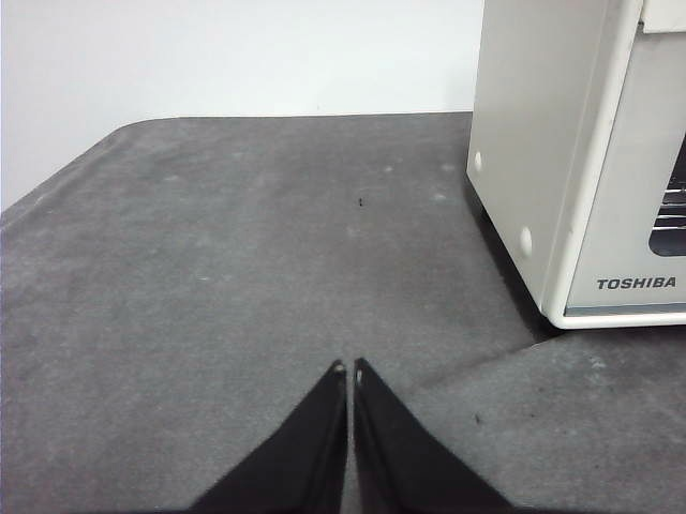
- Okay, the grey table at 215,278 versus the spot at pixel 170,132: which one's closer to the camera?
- The grey table at 215,278
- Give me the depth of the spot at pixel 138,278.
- 0.367 meters
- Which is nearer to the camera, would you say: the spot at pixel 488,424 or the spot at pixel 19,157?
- The spot at pixel 488,424
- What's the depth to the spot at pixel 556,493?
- 0.215 meters
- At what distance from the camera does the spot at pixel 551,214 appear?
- 0.251 meters
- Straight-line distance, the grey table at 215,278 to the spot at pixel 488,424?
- 0.217 meters
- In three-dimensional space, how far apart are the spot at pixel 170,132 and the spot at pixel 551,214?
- 0.556 meters
